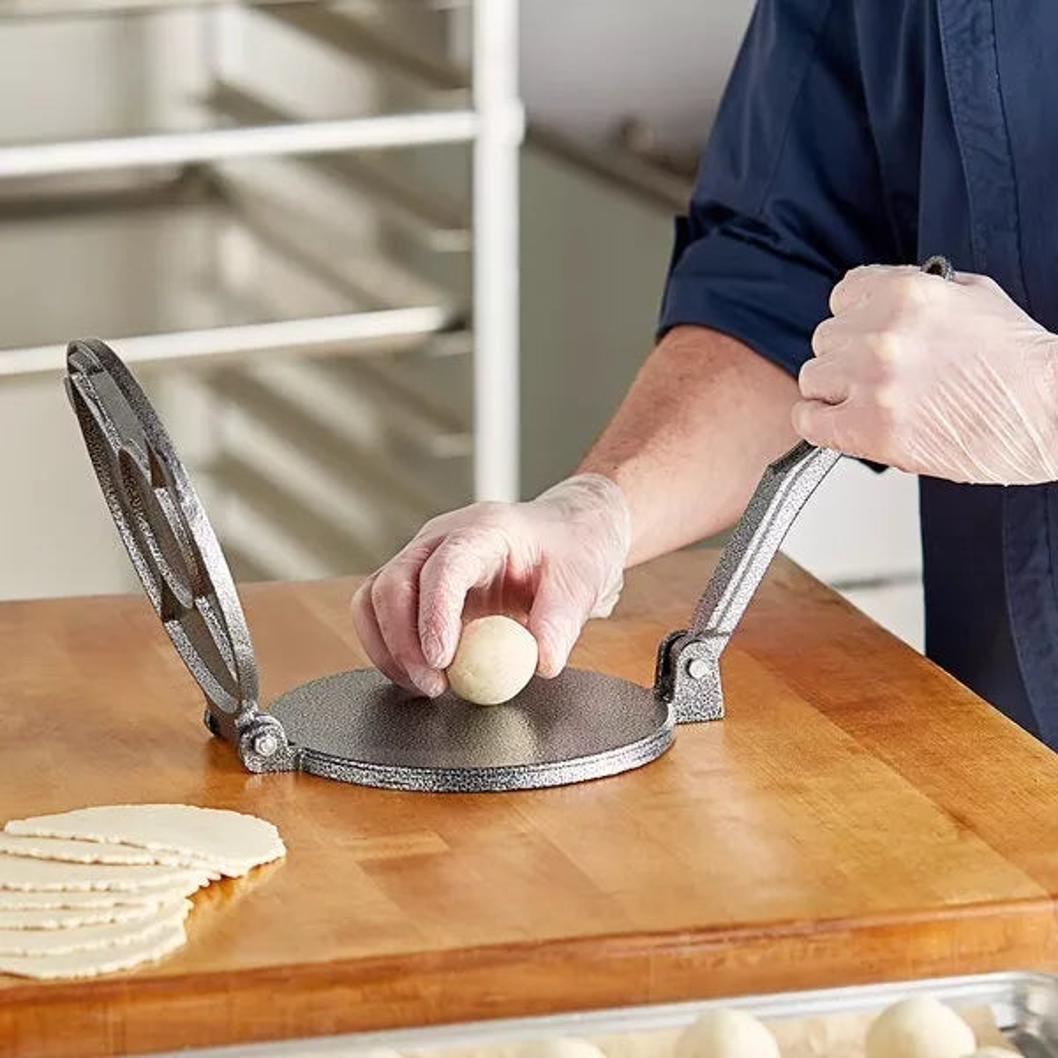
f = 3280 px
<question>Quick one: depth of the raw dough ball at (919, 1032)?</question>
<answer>1.29 m</answer>
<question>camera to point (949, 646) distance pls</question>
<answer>1.91 m</answer>
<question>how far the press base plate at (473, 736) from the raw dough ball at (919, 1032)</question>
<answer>0.33 m</answer>
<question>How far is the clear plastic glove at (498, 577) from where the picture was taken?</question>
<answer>1.64 m</answer>
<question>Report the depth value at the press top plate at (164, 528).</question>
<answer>1.55 m</answer>
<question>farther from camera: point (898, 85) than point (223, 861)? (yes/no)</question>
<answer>yes</answer>
